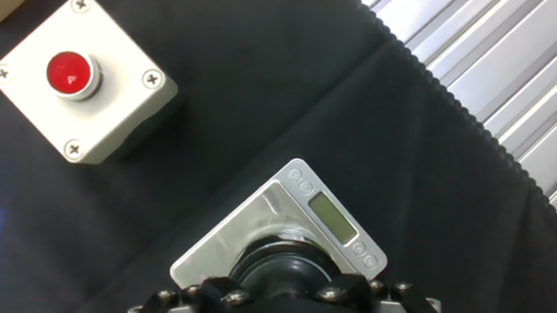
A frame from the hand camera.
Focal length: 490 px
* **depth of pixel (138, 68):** 11.5 in
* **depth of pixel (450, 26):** 15.2 in
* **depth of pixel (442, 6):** 15.2 in
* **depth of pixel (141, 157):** 14.7 in
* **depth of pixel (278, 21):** 15.0 in
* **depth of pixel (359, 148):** 14.9 in
